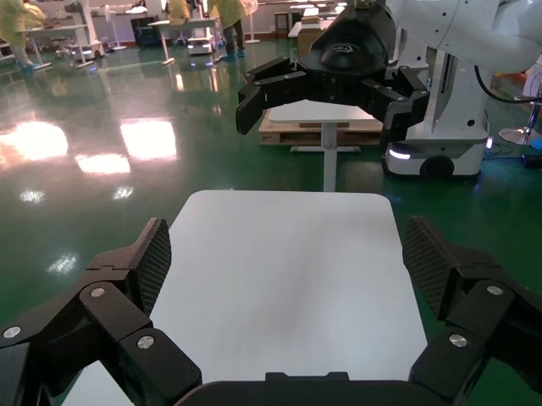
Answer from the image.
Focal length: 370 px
Find the real distance, not the image one, between the spot at pixel (x=98, y=271) and the spot at pixel (x=73, y=319).
(a) 0.03 m
(b) 0.02 m
(c) 0.06 m
b
For this image, determine the depth of the spot at pixel (x=534, y=350).
(a) 0.20 m
(b) 0.10 m
(c) 0.40 m
b
From where this photo was taken, how far away is the spot at pixel (x=68, y=311)?
(a) 0.05 m
(b) 0.10 m
b
Let me know the depth of the spot at pixel (x=98, y=271).
(a) 0.12 m
(b) 0.07 m
(c) 0.04 m
a
Find the distance between the spot at pixel (x=520, y=363) and the camera.
(a) 0.05 m
(b) 0.10 m
(c) 0.01 m
(d) 0.02 m
b
how about the spot at pixel (x=19, y=329), is it farther than 0.13 m from the camera
(a) Yes
(b) No
b
